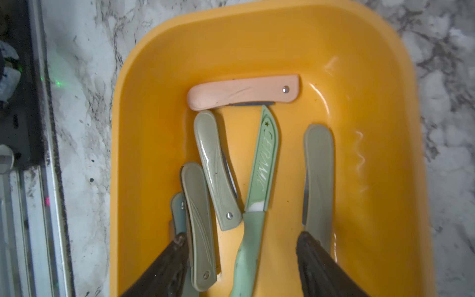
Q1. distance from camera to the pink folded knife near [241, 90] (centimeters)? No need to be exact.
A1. Depth: 14 cm.

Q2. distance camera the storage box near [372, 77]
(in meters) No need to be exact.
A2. 0.10 m.

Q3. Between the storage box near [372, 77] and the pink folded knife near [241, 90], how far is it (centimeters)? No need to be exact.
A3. 9 cm

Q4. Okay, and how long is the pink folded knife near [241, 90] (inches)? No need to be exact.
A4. Somewhere around 4 in.

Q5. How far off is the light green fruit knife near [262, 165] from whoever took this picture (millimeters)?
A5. I'd say 140 mm.

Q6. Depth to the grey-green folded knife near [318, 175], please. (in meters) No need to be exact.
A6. Looks like 0.13 m.

